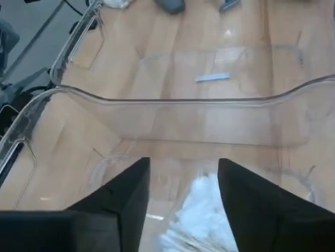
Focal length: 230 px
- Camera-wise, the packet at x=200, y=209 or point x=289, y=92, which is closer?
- point x=289, y=92
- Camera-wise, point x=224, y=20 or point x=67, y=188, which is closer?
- point x=67, y=188
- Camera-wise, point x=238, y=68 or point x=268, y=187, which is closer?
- point x=268, y=187
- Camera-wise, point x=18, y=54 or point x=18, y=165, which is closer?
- point x=18, y=165
